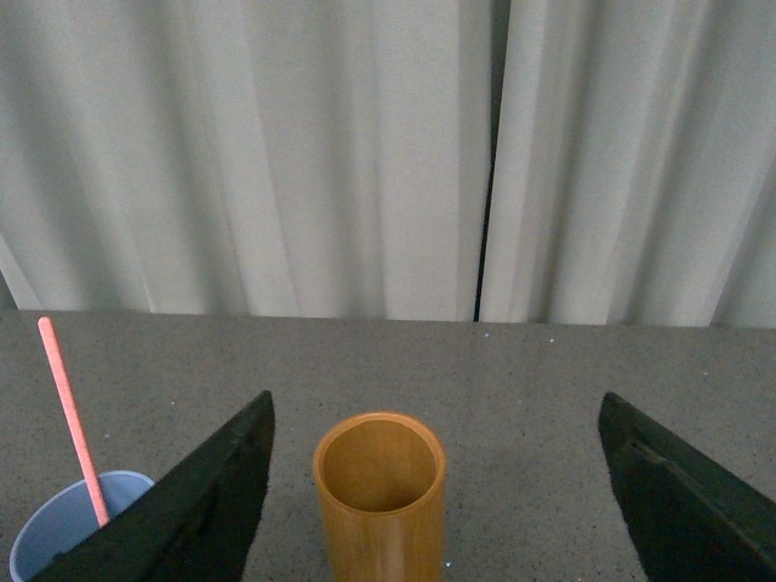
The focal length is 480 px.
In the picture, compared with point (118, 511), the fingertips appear higher.
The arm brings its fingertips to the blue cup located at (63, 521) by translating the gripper 21 centimetres to the left, 19 centimetres down and 11 centimetres forward.
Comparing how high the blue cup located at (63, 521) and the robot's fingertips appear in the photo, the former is lower.
